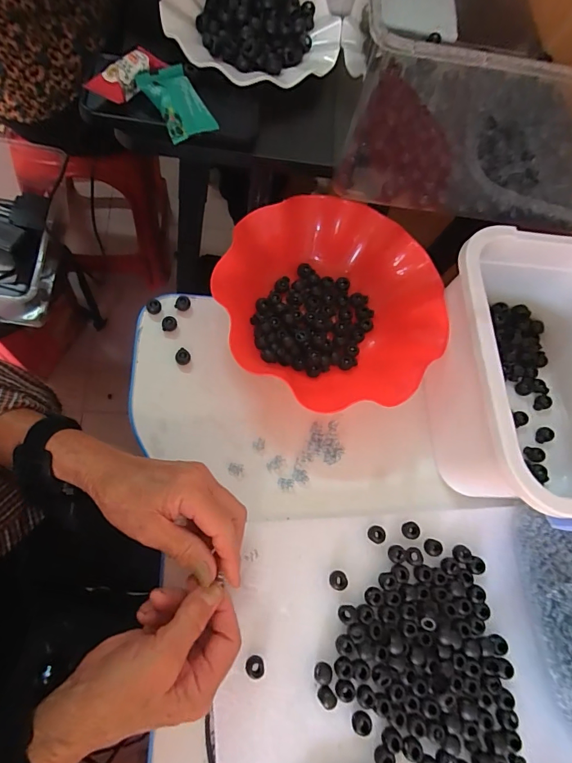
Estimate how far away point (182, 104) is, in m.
0.354
